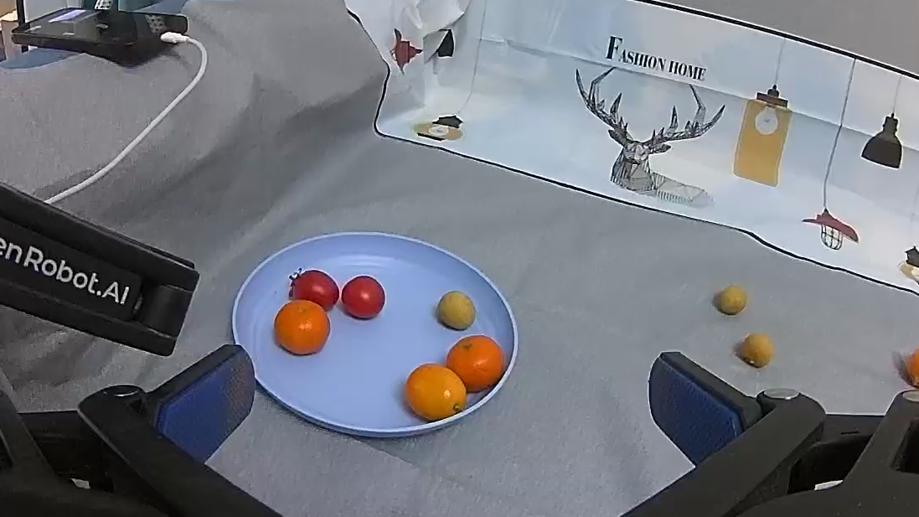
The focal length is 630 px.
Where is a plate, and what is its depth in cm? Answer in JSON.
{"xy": [349, 386], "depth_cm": 39.9}
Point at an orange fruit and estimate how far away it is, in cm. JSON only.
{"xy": [302, 322], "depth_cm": 40.8}
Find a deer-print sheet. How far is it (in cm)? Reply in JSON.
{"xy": [870, 171], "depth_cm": 66.8}
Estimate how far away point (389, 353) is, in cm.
42.9
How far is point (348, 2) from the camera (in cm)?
64.3
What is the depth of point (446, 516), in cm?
33.0
